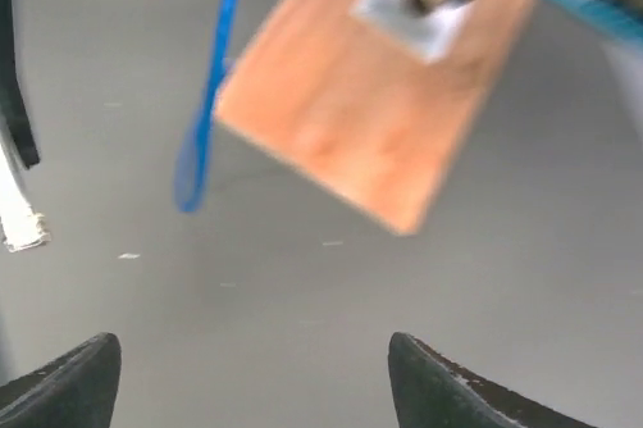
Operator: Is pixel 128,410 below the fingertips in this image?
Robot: yes
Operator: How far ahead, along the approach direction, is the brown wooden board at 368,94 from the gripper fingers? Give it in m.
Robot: about 0.372 meters
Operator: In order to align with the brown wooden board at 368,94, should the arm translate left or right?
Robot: right
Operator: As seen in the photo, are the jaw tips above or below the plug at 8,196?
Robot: below
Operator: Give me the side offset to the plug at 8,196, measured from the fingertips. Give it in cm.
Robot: 7.0 centimeters to the left
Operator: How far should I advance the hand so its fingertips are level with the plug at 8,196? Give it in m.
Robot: about 0.029 meters
